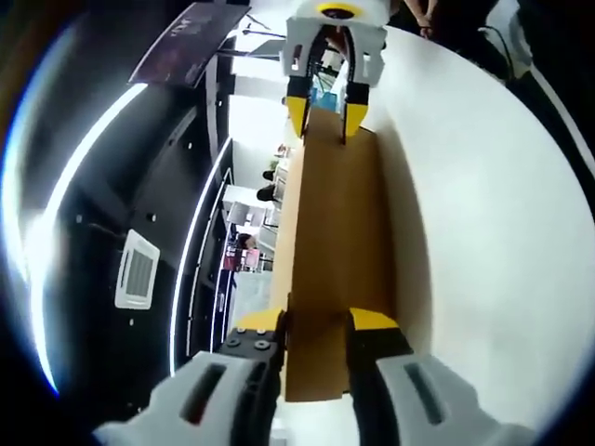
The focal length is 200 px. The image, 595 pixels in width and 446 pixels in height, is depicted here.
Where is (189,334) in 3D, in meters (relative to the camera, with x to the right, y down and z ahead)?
(-2.937, 2.632, 3.463)

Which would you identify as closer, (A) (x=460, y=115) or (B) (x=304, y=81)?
(A) (x=460, y=115)

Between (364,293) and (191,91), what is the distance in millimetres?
4141

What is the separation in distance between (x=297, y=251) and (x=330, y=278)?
0.097 ft

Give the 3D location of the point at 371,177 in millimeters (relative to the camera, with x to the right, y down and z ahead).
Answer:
(63, -51, 195)

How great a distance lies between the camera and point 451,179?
11.2 centimetres

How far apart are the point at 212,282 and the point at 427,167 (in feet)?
19.58

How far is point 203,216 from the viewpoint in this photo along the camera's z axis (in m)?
4.37

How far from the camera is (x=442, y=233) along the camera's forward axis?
4.57 inches

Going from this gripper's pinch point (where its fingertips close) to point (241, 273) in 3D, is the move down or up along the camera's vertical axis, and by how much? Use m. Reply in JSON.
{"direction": "down", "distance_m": 0.265}

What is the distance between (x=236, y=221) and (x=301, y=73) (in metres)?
3.51

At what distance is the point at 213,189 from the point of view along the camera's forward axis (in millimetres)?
4740

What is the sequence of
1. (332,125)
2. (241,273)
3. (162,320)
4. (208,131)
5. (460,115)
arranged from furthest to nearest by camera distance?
(208,131) → (162,320) → (241,273) → (332,125) → (460,115)

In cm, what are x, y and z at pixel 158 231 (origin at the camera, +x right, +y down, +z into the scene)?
(-252.5, 11.2, 250.1)

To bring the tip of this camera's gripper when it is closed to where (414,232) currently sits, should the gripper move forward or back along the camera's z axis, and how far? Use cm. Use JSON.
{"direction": "forward", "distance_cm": 2.2}

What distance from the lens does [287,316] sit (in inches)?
4.47

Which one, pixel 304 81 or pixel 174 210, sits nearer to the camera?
pixel 304 81

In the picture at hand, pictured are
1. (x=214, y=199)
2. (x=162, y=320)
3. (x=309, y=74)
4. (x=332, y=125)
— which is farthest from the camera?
(x=214, y=199)

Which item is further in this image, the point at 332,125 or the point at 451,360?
the point at 332,125

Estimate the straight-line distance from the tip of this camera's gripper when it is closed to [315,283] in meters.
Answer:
0.01

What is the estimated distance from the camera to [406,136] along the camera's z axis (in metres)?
0.17

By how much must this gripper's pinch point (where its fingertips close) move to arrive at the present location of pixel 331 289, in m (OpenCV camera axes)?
(0.016, -0.006, 0.006)

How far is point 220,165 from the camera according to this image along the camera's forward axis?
4814mm

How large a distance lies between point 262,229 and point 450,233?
2679mm

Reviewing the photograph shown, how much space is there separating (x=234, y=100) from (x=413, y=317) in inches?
208.63

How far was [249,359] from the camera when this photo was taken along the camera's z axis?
0.203 feet

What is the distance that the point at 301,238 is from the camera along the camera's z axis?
0.458 feet
